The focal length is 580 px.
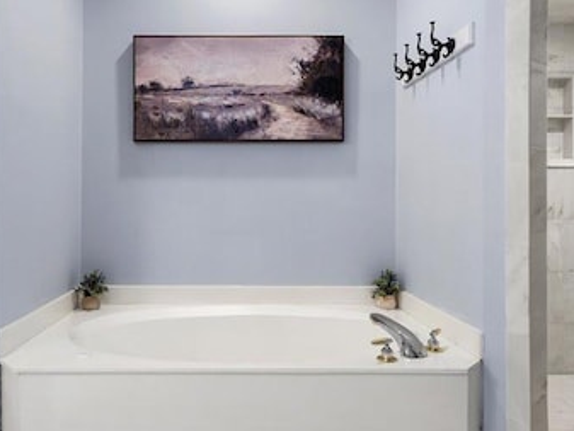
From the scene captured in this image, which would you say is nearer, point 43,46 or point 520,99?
point 520,99

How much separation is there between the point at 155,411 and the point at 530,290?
138 centimetres

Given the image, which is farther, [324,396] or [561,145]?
[561,145]

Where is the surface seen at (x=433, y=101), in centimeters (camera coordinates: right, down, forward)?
(66, -52, 269)

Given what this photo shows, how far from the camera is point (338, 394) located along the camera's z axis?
2136mm

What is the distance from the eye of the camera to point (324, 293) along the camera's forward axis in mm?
3158

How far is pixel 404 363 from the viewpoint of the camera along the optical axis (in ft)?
7.20

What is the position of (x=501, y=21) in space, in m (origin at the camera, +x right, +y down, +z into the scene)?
(0.76, -0.70, 2.12)

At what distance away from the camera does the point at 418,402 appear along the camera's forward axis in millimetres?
2161

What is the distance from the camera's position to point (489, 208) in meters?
2.21

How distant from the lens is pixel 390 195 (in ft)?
10.5

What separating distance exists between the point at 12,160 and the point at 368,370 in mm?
1584

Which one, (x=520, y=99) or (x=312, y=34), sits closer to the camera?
(x=520, y=99)

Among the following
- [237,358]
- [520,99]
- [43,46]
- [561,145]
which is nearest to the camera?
[520,99]

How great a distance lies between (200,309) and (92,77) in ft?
4.49

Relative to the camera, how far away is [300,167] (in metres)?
3.14

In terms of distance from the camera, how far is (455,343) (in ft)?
7.97

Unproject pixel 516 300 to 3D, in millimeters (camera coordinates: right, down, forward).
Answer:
(785, 291, 2079)

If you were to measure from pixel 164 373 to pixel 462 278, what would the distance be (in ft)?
4.05

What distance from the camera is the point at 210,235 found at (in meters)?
3.11

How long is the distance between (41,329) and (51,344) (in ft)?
0.73

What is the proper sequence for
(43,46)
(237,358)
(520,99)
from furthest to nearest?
(237,358)
(43,46)
(520,99)

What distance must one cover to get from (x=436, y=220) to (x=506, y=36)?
2.86 ft
